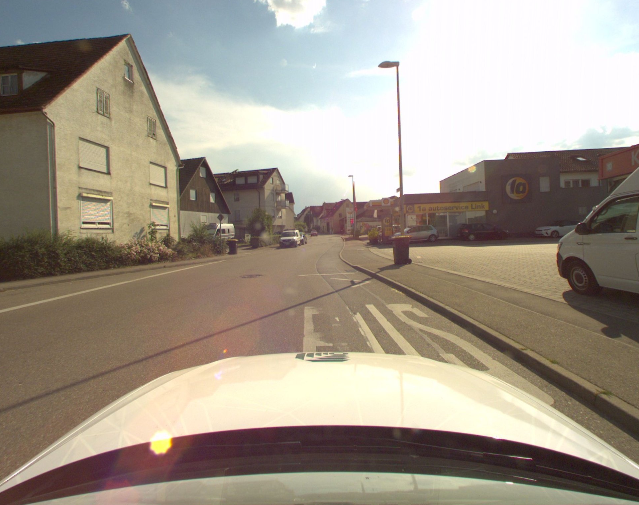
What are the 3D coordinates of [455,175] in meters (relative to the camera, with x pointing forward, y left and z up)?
(36.02, -15.33, 8.68)

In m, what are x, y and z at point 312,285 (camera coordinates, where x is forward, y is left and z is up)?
(9.00, 0.21, -0.87)

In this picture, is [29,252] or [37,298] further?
[29,252]

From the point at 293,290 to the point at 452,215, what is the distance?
78.8 ft

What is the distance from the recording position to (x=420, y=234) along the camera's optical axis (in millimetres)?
27138

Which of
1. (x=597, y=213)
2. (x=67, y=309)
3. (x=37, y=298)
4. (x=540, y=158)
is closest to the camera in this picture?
(x=597, y=213)

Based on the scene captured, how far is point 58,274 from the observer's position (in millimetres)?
12181

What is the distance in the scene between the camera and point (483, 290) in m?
6.92

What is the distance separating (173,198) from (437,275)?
64.1 ft

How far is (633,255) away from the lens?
4988 millimetres

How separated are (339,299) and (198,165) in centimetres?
3338

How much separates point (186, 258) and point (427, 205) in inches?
813

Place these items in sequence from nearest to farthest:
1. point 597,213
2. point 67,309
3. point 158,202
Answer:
point 597,213 → point 67,309 → point 158,202

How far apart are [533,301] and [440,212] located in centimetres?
2547

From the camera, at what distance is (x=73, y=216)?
14.3 m

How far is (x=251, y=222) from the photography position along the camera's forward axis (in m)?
37.0

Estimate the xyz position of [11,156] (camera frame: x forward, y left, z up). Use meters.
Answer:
(13.14, 12.89, 3.96)

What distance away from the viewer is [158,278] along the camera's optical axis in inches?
453

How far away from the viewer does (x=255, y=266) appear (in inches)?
575

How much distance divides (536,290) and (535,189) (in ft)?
88.9

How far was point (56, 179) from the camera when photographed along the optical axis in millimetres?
13380

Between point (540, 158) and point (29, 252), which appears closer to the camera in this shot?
point (29, 252)

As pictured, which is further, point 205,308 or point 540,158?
point 540,158
